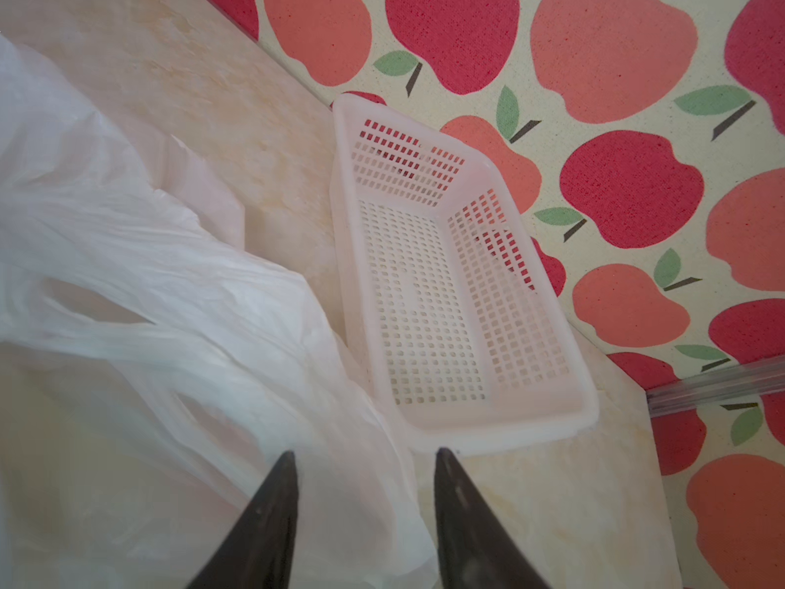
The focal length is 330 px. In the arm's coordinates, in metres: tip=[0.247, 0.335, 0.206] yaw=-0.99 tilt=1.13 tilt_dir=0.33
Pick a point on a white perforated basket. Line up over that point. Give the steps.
White perforated basket: pixel (460, 340)
Where the gripper would land: (228, 502)
Gap right in the image: about 0.248 m
Gap up in the image: about 0.168 m
Image right, in the arm's axes = (cos(yaw), sin(yaw)) = (cos(-0.99), sin(-0.99)) = (0.549, -0.836)
Image up, in the arm's axes = (-sin(yaw), cos(yaw)) = (0.836, 0.549)
Move = gap right * image right + gap up * image up = 0.248 * (0.549, -0.836) + 0.168 * (0.836, 0.549) = (0.277, -0.115) m
Goal = tip + move = (0.247, 0.335) + (0.277, -0.115) = (0.524, 0.220) m
Distance to move = sqrt(0.277^2 + (-0.115)^2) = 0.300 m
Already lined up (within 0.02 m)? 0.300 >= 0.02, so no
